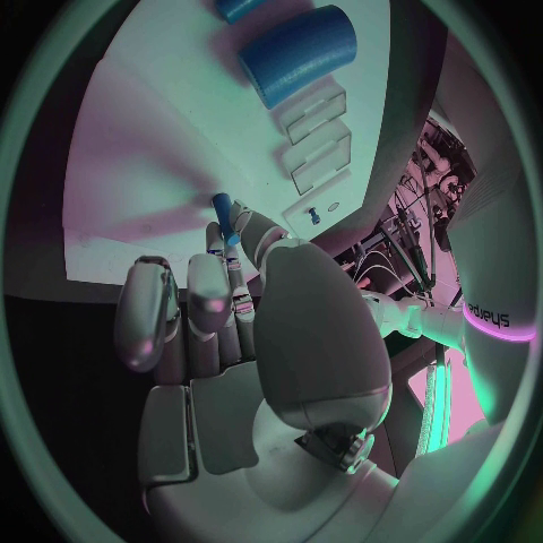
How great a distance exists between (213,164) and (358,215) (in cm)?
38.3

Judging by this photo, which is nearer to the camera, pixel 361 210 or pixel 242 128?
pixel 242 128

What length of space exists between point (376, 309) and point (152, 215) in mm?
433

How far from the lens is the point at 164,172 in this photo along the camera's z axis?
96 millimetres

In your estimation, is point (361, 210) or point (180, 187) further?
point (361, 210)

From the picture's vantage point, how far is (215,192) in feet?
0.457

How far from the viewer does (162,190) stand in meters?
0.107

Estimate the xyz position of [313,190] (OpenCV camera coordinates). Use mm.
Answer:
(65, -90, 199)

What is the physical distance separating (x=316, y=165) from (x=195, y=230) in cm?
14.8

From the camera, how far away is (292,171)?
13.3 cm

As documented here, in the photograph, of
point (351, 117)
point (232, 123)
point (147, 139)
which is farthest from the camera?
point (351, 117)

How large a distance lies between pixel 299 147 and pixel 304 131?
1.4 centimetres

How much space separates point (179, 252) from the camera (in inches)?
7.47

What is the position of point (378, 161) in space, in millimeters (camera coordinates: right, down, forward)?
(183, -145, 189)

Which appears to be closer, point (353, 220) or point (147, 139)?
point (147, 139)

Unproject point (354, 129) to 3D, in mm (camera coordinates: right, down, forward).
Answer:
(96, -125, 126)

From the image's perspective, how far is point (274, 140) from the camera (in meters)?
0.116

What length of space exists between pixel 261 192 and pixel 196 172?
78mm

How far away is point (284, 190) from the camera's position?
7.08 inches

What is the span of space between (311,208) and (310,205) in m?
0.012

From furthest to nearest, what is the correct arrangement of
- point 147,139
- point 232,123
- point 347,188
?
point 347,188, point 232,123, point 147,139

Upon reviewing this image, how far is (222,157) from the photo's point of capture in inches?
4.39

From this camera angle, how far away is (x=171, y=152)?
0.282 ft
